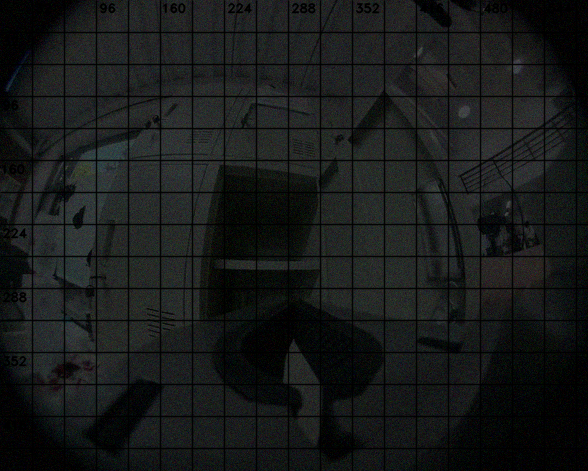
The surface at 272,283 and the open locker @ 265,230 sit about 25.4 cm from each other.
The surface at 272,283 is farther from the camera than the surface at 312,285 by 24.9 cm.
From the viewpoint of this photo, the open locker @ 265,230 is 65.7 cm away.
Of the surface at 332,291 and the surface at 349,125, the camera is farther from the surface at 349,125.
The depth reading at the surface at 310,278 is 39.1 cm.
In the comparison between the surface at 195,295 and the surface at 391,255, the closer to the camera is the surface at 391,255.
